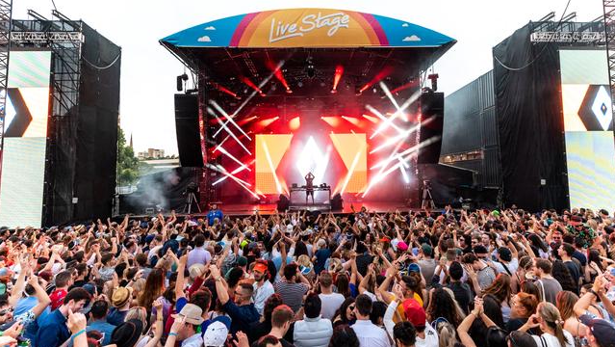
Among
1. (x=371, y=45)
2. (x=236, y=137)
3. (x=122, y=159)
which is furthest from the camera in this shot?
(x=122, y=159)

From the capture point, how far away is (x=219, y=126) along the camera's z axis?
55.7 feet

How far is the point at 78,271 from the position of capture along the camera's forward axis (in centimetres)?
376

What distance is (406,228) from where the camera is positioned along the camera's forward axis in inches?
290

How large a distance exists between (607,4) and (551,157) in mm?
5942

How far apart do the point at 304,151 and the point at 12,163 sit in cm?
1378

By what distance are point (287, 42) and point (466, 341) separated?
11826 millimetres

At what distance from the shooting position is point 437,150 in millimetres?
15574

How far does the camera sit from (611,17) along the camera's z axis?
39.4ft

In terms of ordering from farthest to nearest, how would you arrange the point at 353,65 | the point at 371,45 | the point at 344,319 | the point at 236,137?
1. the point at 236,137
2. the point at 353,65
3. the point at 371,45
4. the point at 344,319

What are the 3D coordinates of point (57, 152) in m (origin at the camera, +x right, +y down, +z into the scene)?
(-10.04, -0.83, 12.76)

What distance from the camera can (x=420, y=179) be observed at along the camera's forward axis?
52.7ft

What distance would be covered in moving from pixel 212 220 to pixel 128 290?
8.14m

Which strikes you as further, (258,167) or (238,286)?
(258,167)

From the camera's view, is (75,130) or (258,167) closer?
(75,130)

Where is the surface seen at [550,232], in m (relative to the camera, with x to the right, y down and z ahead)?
(4.48, 1.09, 5.86)

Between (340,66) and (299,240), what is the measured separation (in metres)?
12.2

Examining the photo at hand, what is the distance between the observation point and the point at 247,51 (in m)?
13.9

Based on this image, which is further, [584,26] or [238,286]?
[584,26]

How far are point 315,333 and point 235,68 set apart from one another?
15.3 metres

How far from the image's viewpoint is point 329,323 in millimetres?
2612

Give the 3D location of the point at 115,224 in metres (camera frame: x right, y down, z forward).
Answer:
(-6.70, 1.75, 11.06)

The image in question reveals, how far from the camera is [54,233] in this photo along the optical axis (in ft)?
23.8
